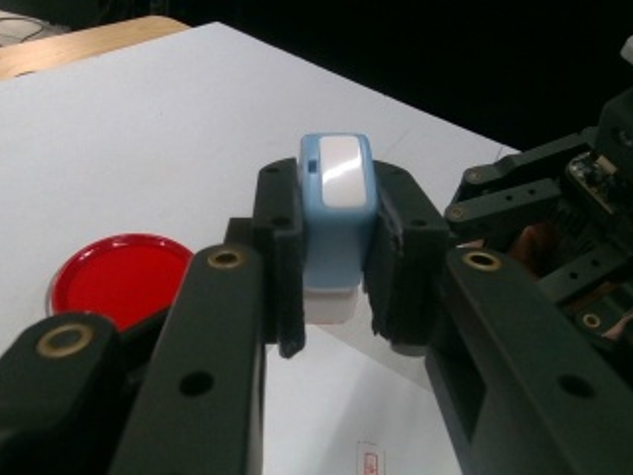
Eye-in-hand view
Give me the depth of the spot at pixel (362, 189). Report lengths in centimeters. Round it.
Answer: about 10 cm
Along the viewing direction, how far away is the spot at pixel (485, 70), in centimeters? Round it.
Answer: about 85 cm
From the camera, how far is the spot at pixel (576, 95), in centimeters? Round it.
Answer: about 79 cm
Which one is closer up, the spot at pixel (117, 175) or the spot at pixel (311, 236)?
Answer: the spot at pixel (311, 236)
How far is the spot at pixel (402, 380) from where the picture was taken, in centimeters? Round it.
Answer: about 23 cm
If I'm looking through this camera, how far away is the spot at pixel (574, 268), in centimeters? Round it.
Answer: about 16 cm
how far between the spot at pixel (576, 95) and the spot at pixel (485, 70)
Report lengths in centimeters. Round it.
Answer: about 17 cm
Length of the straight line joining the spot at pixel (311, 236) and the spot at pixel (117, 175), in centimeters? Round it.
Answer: about 25 cm
